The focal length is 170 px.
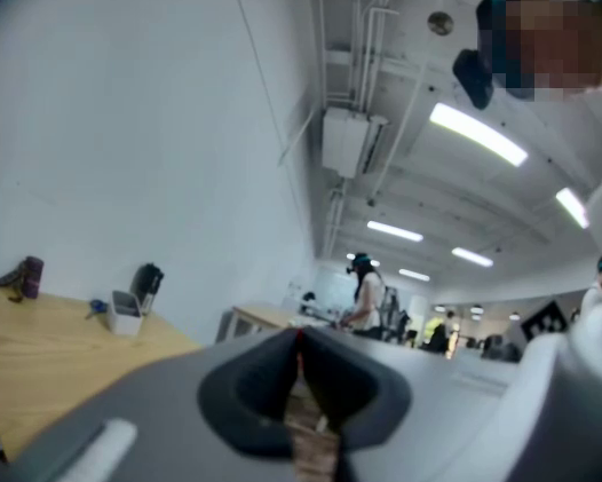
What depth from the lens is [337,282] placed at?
6.008 metres

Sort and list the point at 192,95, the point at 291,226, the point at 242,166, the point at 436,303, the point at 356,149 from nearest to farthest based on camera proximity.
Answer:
the point at 192,95
the point at 242,166
the point at 356,149
the point at 291,226
the point at 436,303

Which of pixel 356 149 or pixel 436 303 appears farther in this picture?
pixel 436 303

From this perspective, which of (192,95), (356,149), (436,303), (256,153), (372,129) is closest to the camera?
(192,95)

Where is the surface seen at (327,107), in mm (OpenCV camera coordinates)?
(329, -1608, 1766)

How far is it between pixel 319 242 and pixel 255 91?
16.358ft

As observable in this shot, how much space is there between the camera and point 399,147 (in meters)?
2.354

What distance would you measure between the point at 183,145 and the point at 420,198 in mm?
4285

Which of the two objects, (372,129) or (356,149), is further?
(356,149)

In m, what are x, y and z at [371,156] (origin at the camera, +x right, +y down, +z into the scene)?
(0.933, -1.123, 2.075)

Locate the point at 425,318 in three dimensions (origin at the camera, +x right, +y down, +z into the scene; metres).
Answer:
(4.531, 2.811, 5.198)

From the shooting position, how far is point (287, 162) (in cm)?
169.3

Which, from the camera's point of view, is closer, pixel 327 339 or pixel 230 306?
pixel 327 339

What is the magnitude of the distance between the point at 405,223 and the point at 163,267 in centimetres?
506.6

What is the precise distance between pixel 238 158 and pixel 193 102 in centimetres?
43.1

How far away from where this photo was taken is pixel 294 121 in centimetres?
149.7

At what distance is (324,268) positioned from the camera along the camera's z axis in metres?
6.182

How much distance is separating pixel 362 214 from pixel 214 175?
4.415 metres

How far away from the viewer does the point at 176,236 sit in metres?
0.676

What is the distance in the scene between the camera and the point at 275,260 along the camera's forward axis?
2.221m

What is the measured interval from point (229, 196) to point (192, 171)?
32.2 cm

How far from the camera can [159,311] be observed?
25.15 inches

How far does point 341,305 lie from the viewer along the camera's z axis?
18.879 feet
